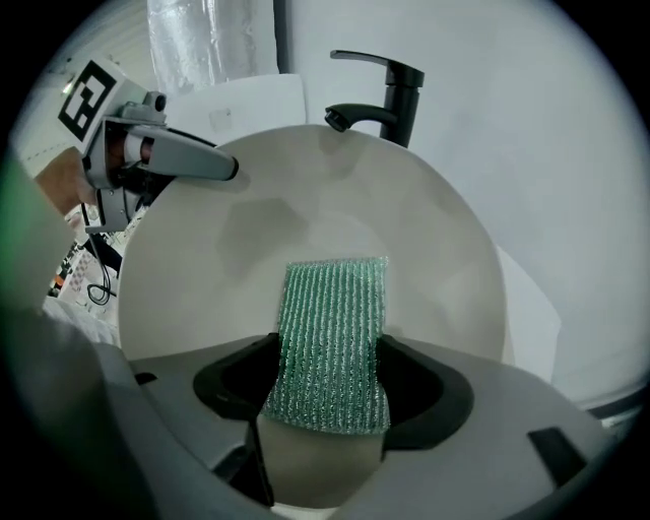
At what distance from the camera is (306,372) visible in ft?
0.259

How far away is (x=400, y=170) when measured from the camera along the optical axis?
0.440 feet

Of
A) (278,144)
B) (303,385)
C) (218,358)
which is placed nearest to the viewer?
(218,358)

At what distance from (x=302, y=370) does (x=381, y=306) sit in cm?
6.2

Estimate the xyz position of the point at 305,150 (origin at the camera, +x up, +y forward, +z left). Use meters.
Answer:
(0.114, 0.138, 0.023)

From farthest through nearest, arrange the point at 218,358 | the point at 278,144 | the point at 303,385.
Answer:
the point at 278,144
the point at 303,385
the point at 218,358

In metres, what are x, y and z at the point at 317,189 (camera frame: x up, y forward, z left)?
(0.074, 0.152, 0.011)

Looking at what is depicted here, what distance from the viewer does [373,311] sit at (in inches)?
3.50

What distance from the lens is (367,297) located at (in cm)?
9.4

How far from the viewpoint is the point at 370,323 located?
0.085 meters

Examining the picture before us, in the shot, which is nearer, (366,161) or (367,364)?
(367,364)

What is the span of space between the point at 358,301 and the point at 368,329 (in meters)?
0.019

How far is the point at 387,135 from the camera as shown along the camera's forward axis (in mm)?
141

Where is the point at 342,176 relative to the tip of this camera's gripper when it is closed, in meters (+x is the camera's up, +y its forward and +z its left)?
(0.140, 0.040, -0.022)

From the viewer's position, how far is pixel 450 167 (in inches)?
12.81

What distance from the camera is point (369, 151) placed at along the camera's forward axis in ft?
0.438

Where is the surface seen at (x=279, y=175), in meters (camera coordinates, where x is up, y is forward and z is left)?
(0.089, 0.144, 0.050)

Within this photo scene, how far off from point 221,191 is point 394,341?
18.4 cm

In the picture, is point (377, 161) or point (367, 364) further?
point (377, 161)

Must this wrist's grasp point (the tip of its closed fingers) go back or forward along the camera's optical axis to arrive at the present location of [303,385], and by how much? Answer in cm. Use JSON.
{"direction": "back", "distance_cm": 3.2}

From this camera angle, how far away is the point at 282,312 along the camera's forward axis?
0.101 meters

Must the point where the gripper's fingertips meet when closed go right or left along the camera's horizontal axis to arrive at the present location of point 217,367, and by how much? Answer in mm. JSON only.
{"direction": "left", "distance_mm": 34}

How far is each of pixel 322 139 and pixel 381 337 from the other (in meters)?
0.180

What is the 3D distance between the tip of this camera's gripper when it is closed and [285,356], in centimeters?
3.0

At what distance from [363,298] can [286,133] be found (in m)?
0.171

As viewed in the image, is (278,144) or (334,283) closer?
(334,283)

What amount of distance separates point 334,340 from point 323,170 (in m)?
0.155
